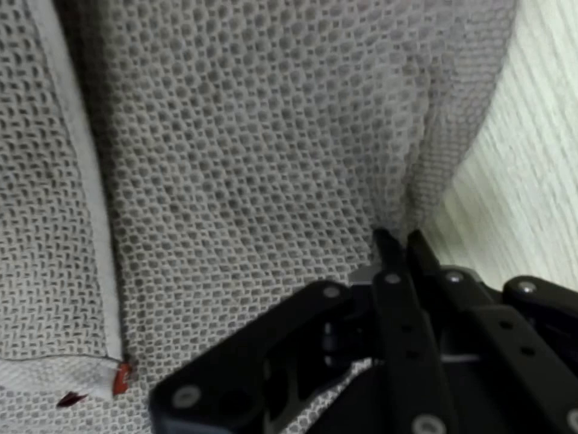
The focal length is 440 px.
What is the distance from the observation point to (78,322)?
19.5 centimetres

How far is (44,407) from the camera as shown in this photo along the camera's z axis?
215mm

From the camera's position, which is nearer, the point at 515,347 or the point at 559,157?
the point at 515,347

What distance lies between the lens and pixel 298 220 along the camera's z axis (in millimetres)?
168

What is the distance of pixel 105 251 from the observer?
182 mm

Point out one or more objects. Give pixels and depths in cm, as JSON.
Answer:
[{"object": "cloth", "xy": [254, 157], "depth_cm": 16.0}]

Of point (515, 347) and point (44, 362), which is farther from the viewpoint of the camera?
point (44, 362)

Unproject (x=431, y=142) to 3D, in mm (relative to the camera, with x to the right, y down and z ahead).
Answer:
(50, -26, 151)

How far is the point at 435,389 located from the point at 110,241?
0.14 metres

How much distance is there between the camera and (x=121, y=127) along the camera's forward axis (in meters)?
0.17

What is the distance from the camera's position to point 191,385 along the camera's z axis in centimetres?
8.9

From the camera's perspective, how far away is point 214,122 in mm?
157

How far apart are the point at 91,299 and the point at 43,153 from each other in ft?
0.21

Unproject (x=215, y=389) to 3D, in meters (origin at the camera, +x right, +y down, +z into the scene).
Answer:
(-0.014, 0.033, 0.087)

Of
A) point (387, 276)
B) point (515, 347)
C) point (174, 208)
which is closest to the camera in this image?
point (515, 347)

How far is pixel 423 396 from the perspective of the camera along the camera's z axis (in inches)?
2.92

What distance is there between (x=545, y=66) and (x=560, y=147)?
0.093 ft

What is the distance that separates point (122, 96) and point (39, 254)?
2.97 inches
